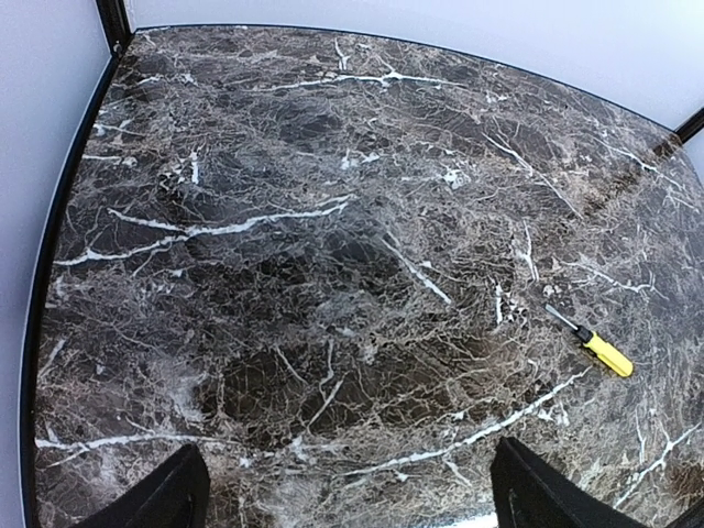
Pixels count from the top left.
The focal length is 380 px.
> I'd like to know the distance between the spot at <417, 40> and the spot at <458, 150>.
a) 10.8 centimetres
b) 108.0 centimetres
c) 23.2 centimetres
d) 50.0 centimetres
c
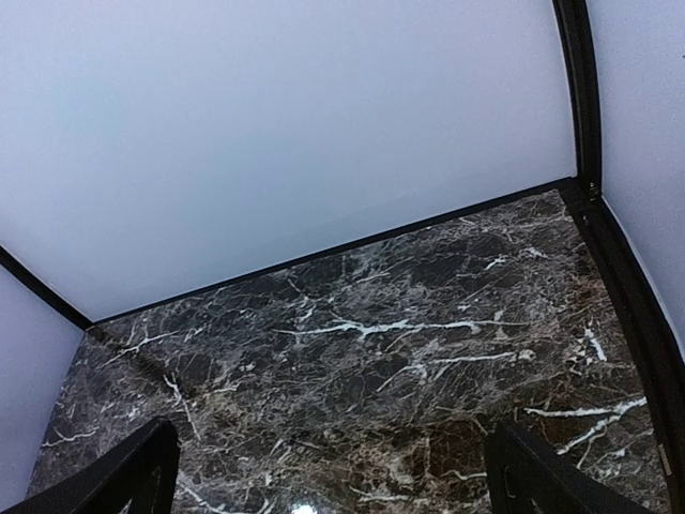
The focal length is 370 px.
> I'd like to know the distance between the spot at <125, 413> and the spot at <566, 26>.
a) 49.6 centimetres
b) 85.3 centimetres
b
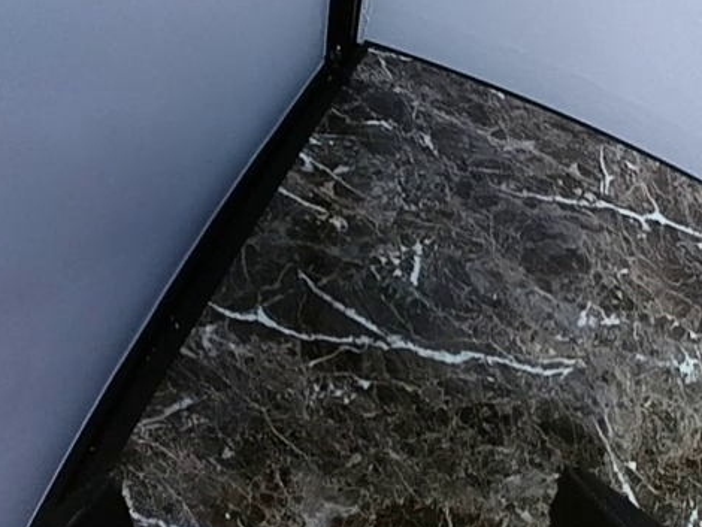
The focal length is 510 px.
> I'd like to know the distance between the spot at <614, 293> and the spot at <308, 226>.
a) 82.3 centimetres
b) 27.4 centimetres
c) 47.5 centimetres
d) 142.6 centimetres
b
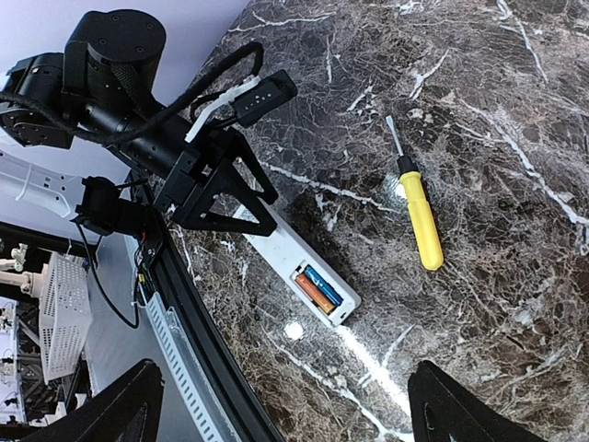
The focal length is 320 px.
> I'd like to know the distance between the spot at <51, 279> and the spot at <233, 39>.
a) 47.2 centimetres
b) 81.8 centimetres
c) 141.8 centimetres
b
